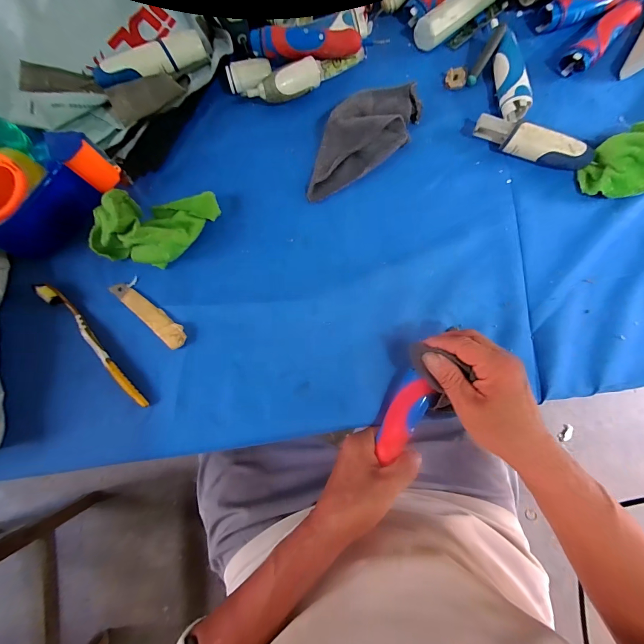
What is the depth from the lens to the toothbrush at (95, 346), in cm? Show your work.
Edges: (41, 284), (149, 405)
Actual size across the line of sight ≈ 18.1 cm
Size in pixels = √((149 - 41)² + (405 - 284)²) = 162 px
Focal length ≈ 310 px
Distance = focal length × actual size / size in pixels = 310 × 18.1 / 162 = 34.6 cm
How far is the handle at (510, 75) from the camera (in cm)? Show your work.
Edges: (502, 38), (522, 118)
Actual size across the line of sight ≈ 10.1 cm
Size in pixels = √((522 - 502)² + (118 - 38)²) = 82 px
Distance = focal length × actual size / size in pixels = 310 × 10.1 / 82 = 38.2 cm
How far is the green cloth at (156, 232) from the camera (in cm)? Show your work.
Edges: (93, 211), (219, 215)
Actual size across the line of sight ≈ 14.3 cm
Size in pixels = √((219 - 93)² + (215 - 211)²) = 126 px
Distance = focal length × actual size / size in pixels = 310 × 14.3 / 126 = 35.2 cm
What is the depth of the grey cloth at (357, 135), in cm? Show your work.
Edges: (306, 190), (421, 107)
Actual size across the line of sight ≈ 17.1 cm
Size in pixels = √((421 - 306)² + (190 - 107)²) = 142 px
Distance = focal length × actual size / size in pixels = 310 × 17.1 / 142 = 37.3 cm
